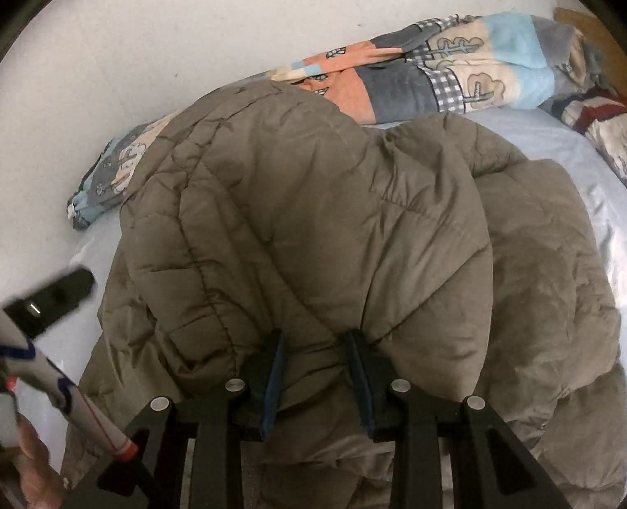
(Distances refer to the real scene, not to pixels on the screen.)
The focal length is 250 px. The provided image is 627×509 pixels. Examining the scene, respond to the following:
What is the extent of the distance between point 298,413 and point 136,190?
0.15m

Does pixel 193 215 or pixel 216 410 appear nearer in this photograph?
pixel 216 410

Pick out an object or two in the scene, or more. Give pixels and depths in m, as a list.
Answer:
- olive jacket (319, 217): 0.119 m

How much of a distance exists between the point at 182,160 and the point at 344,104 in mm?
337

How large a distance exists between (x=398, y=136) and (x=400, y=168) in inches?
1.79

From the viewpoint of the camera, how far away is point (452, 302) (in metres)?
0.09

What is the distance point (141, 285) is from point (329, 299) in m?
0.09

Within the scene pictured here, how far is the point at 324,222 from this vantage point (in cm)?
11.8

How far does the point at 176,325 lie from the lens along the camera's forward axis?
3.83 inches

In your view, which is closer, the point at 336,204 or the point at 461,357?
the point at 461,357

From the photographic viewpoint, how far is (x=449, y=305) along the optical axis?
93 mm

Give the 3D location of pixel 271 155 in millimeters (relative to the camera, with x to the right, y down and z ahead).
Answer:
(-23, -54, 129)

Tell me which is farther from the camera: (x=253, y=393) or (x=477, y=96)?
(x=477, y=96)

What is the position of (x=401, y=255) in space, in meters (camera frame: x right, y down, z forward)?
(0.039, 0.000, 0.107)

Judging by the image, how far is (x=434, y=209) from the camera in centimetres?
11.2

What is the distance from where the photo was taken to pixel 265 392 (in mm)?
71

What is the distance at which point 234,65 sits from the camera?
0.70 metres

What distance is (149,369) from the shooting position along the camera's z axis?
92 mm
